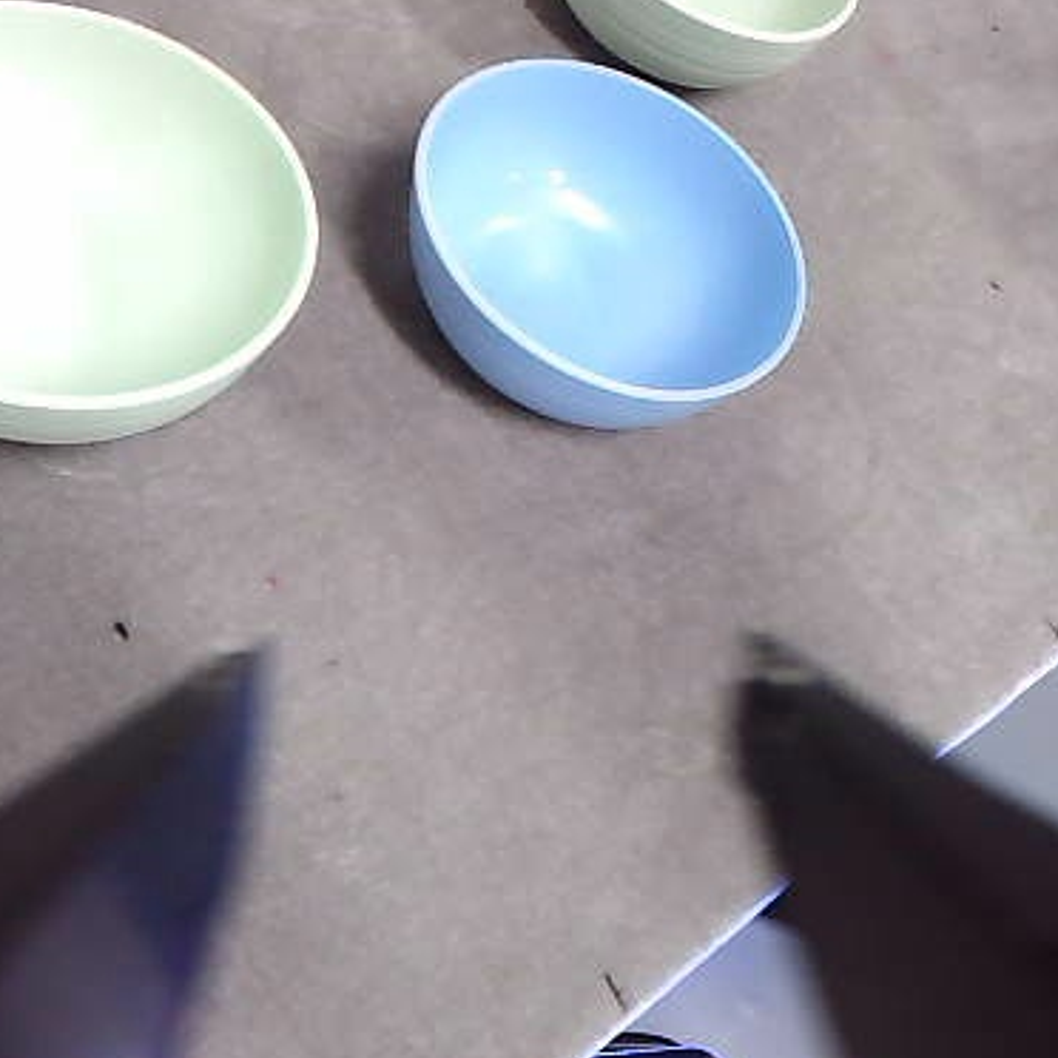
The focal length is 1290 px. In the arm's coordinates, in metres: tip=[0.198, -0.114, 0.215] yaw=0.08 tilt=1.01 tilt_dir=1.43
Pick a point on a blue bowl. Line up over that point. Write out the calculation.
Blue bowl: pixel (604, 246)
Spot straight below the gripper: (202, 1048)
Offset right in the picture: about 0.112 m
Offset up in the picture: about 0.273 m
Picture right, in the arm's axes = (cos(yaw), sin(yaw)) = (cos(0.08), sin(0.08)) = (0.997, 0.080)
Picture up, in the arm's axes = (-sin(yaw), cos(yaw)) = (-0.080, 0.997)
Move = offset right * picture right + offset up * picture up = 0.112 * (0.997, 0.080) + 0.273 * (-0.080, 0.997) = (0.090, 0.281) m
Goal = tip + move = (0.198, -0.114) + (0.090, 0.281) = (0.288, 0.167) m
Distance to move = sqrt(0.090^2 + 0.281^2) = 0.295 m
Lined up already (within 0.02 m)? 0.295 >= 0.02, so no
